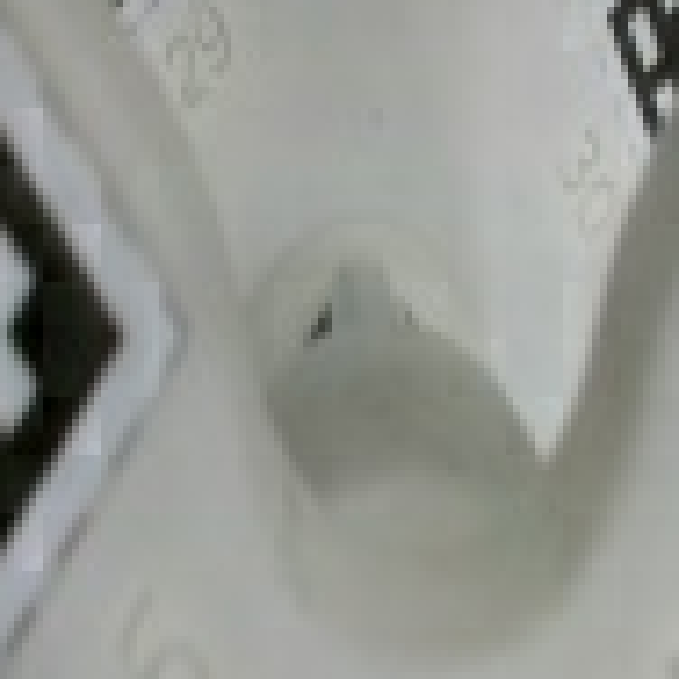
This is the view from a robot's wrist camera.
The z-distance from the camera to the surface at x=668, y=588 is 2.5 in.
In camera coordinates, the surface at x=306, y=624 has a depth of 2.5 in.
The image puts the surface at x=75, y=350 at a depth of 2.4 in.
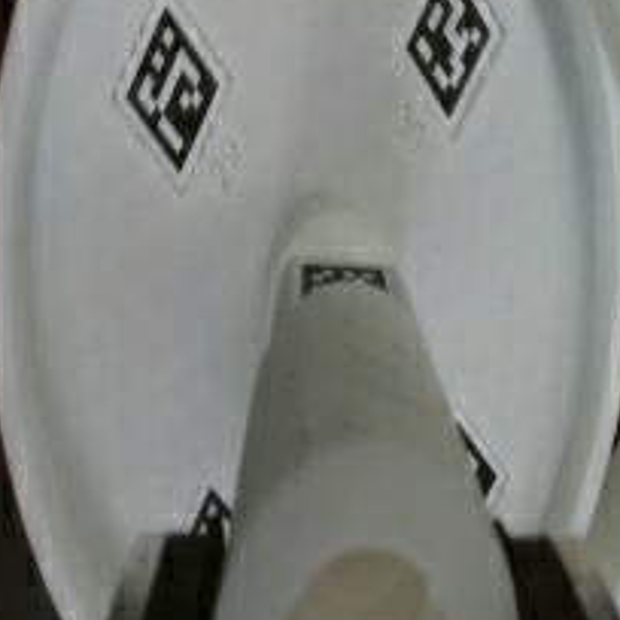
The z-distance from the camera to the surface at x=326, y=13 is 5.9 in.
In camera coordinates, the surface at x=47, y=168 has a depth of 5.8 in.
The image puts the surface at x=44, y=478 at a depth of 6.3 in.
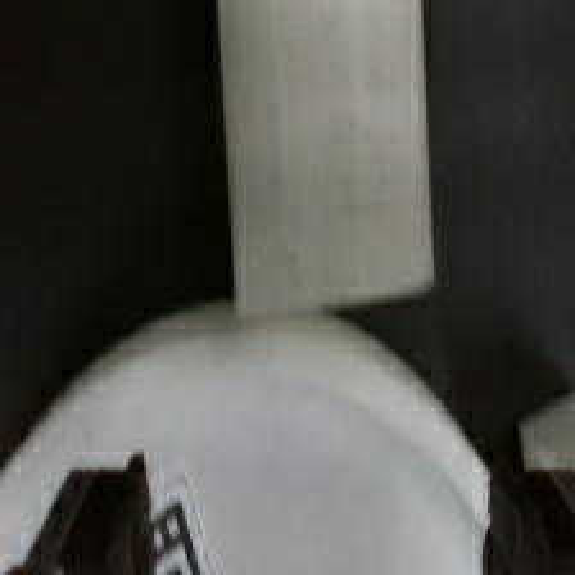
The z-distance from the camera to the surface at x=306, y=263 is 2.9 in.
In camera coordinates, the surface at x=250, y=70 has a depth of 2.9 in.
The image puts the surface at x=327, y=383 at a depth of 4.4 in.
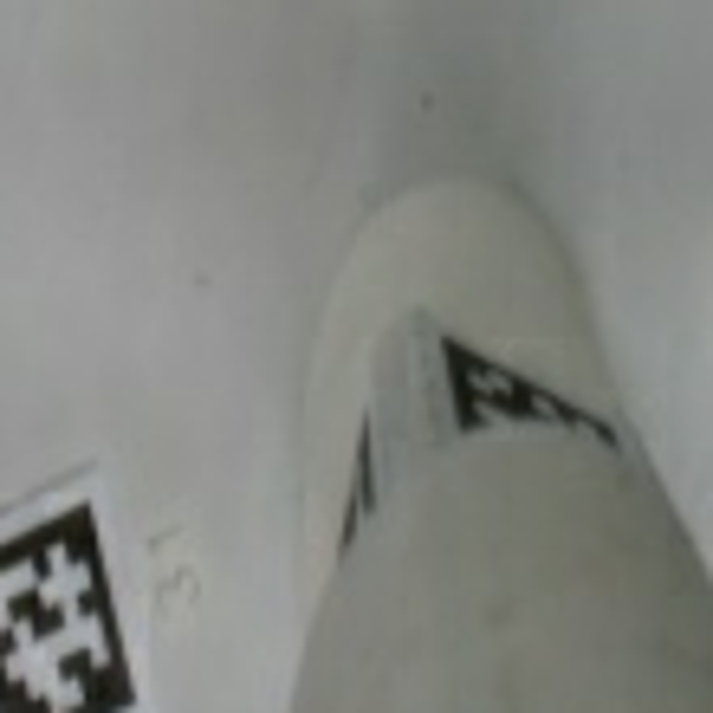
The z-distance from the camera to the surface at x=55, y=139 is 5.5 in.
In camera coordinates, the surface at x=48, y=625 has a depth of 6.0 in.
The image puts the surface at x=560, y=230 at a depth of 5.6 in.
